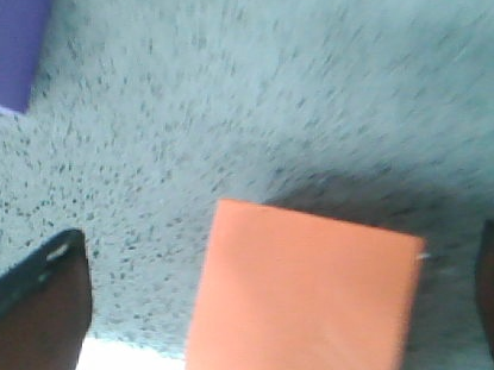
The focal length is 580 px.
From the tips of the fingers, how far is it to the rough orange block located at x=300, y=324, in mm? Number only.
49
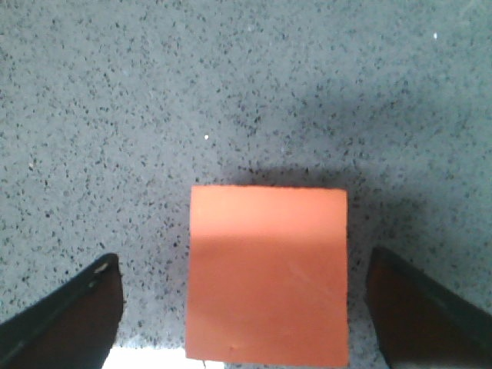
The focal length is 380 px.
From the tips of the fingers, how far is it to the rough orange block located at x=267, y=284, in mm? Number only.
25
